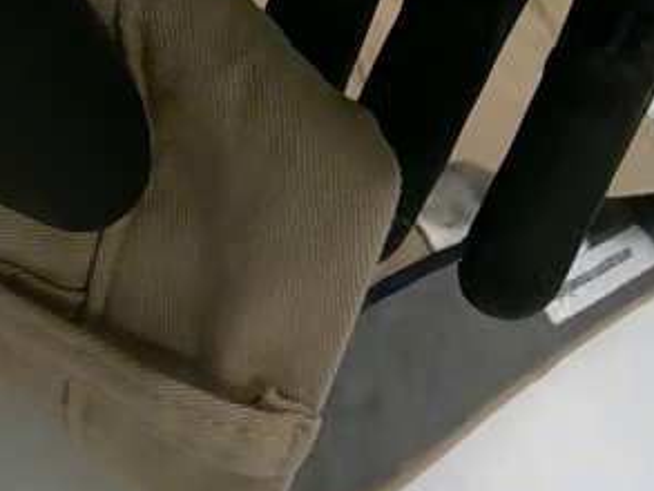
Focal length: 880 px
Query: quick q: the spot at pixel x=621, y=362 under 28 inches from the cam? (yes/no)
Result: yes
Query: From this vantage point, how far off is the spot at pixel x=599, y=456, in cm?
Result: 29.5 centimeters
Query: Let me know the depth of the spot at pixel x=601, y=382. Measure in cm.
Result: 31.6 centimeters
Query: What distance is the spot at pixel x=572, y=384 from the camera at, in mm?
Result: 302 millimeters
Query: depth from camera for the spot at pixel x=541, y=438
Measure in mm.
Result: 278 millimeters
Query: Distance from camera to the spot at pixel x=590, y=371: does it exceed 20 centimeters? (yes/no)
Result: yes
